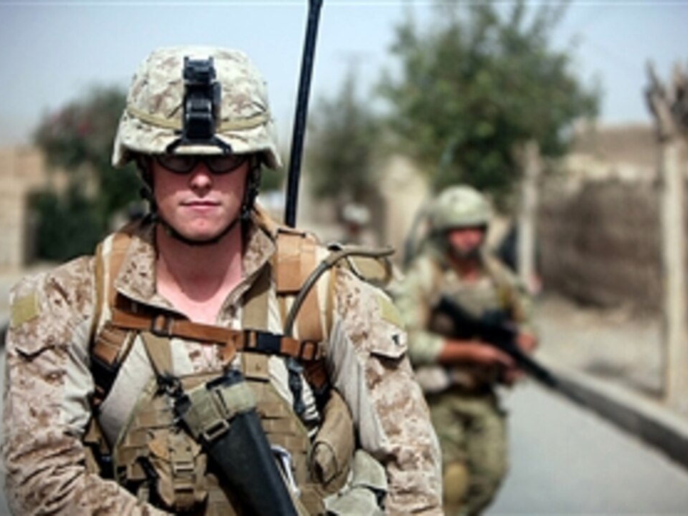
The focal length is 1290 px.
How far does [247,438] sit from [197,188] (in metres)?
0.49

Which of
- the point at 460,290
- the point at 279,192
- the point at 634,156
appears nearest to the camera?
the point at 460,290

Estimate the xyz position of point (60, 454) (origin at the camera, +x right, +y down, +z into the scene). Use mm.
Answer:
(-521, 361, 2372)

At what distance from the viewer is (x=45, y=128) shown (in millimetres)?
25004

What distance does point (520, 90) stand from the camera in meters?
15.5

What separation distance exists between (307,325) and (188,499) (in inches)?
16.0

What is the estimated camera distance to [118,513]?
237cm

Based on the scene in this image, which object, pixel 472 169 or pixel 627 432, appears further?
pixel 472 169

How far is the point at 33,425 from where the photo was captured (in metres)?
2.36

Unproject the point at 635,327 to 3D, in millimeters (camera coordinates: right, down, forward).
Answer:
(3522, 833, 15509)

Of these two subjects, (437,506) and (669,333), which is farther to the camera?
(669,333)

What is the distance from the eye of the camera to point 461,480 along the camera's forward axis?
585cm

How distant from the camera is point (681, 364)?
390 inches

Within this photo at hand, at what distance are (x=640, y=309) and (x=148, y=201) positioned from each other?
13.8m

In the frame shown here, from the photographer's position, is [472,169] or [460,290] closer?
[460,290]

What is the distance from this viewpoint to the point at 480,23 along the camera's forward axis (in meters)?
15.5

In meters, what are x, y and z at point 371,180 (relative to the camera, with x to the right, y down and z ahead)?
(0.79, -2.26, 37.46)

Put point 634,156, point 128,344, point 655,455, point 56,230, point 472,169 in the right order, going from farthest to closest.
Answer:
point 634,156, point 56,230, point 472,169, point 655,455, point 128,344

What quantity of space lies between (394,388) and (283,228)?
425mm

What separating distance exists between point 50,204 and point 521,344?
64.6 ft

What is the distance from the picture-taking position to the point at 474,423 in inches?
238

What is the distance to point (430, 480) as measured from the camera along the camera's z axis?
8.24 ft

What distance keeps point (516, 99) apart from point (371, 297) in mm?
13110
